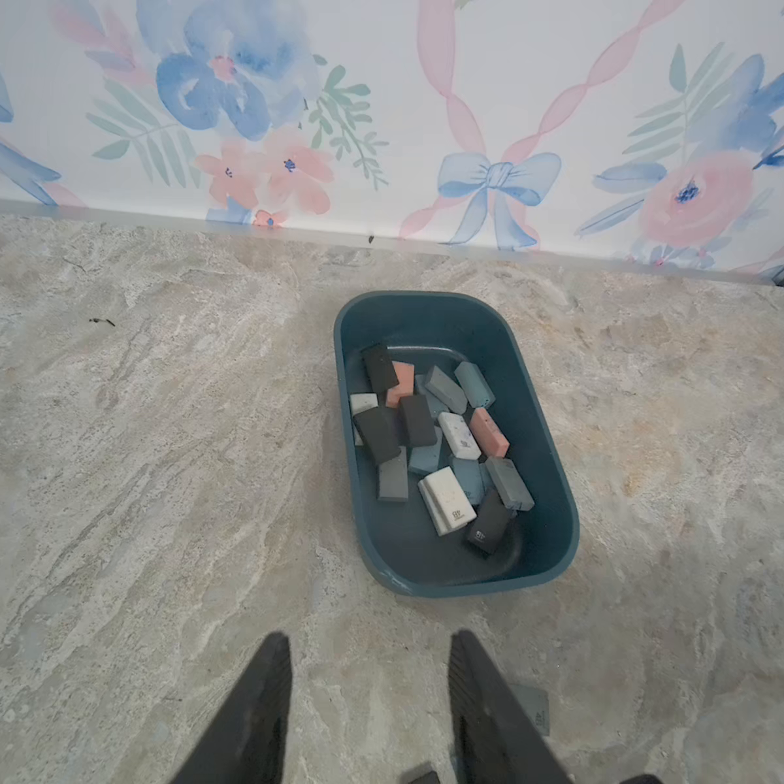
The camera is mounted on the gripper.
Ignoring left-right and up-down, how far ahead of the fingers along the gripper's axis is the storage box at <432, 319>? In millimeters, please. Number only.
350
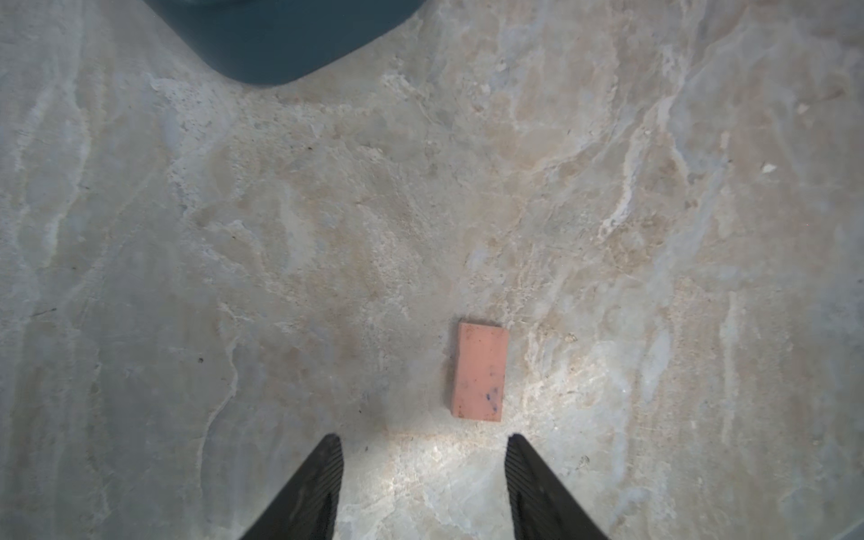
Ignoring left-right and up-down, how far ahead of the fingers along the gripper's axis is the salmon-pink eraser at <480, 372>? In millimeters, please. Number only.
53
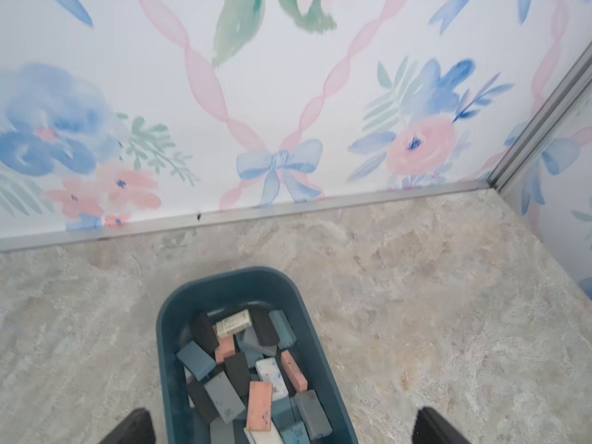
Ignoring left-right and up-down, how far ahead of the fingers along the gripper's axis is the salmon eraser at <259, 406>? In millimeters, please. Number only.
160
